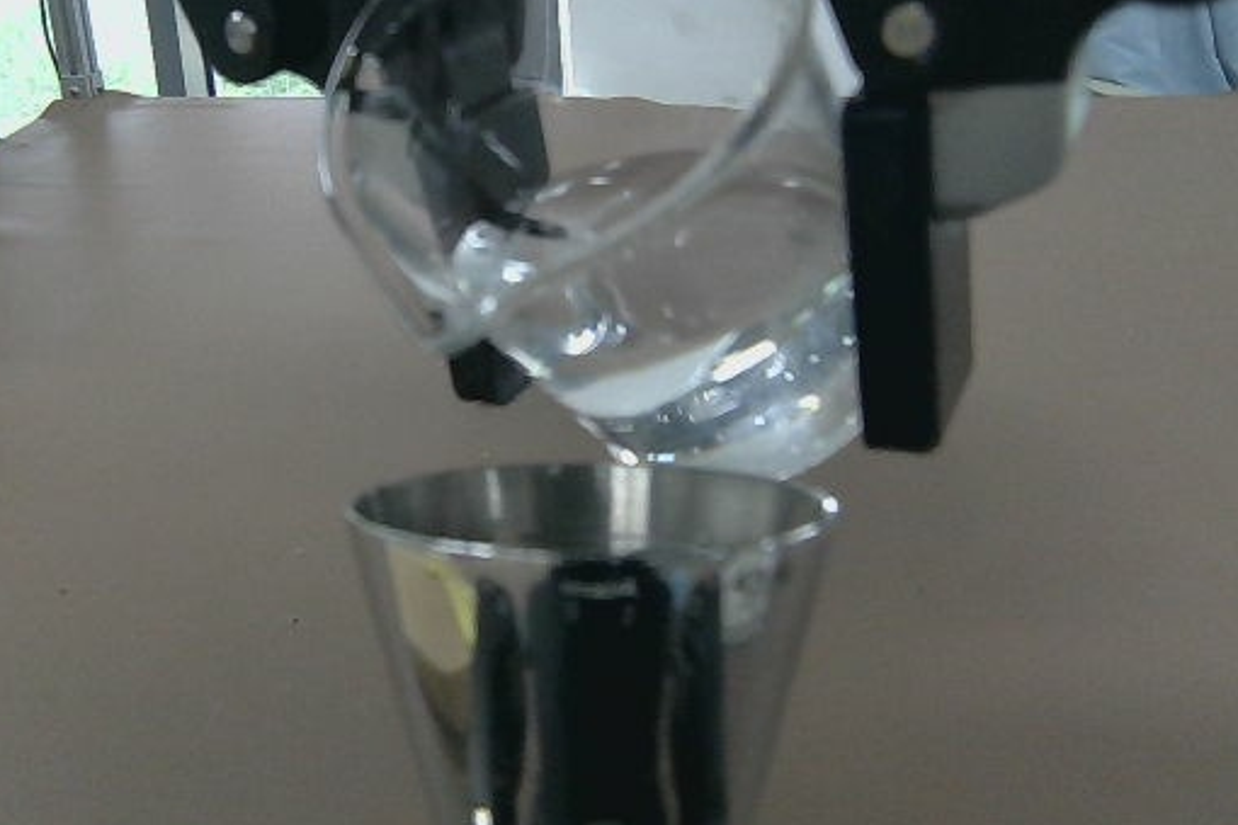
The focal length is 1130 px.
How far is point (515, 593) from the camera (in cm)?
9.2
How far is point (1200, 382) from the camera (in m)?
0.56
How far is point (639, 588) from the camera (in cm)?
9.0
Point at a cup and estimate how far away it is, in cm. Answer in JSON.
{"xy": [591, 627], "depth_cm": 9.1}
